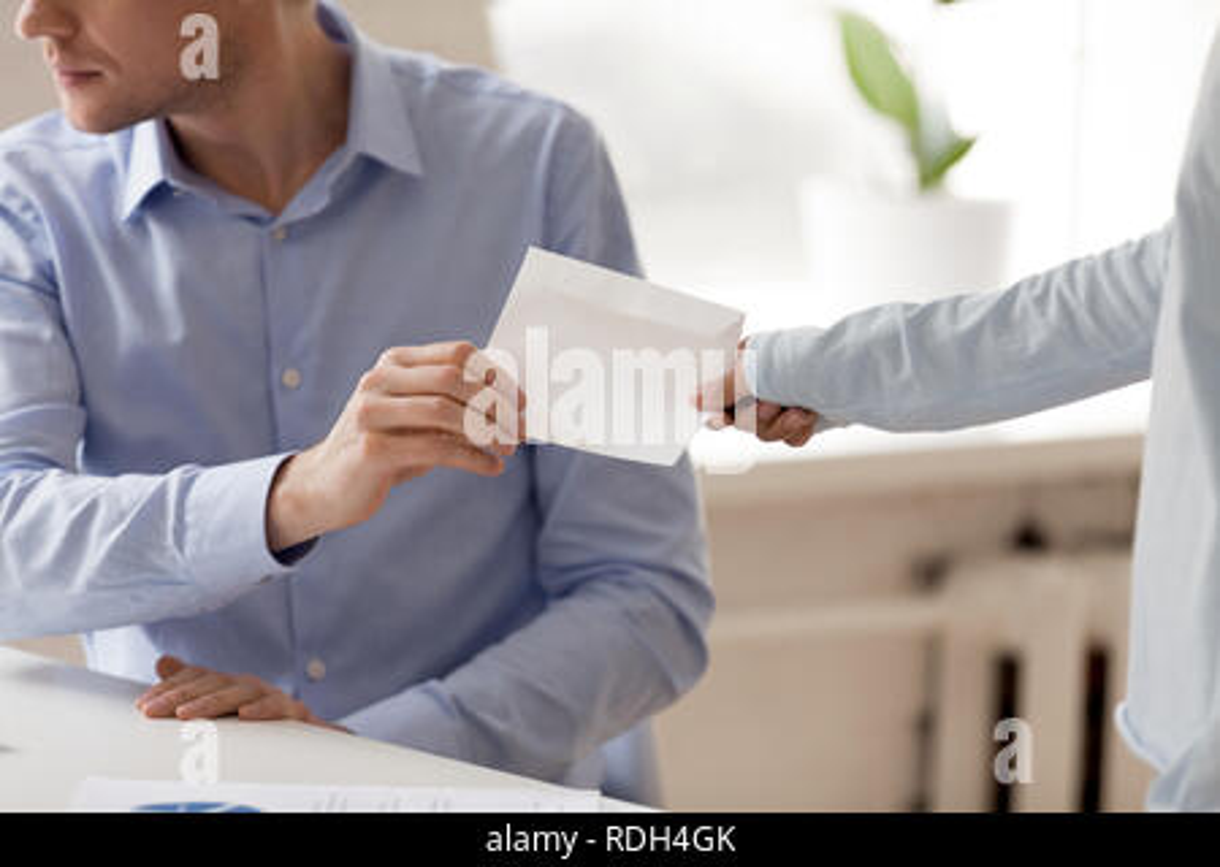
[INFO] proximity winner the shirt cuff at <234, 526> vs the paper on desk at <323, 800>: paper on desk
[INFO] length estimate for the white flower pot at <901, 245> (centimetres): 20
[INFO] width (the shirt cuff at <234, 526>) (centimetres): 8
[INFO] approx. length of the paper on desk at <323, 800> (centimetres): 30
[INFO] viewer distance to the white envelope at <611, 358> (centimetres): 163
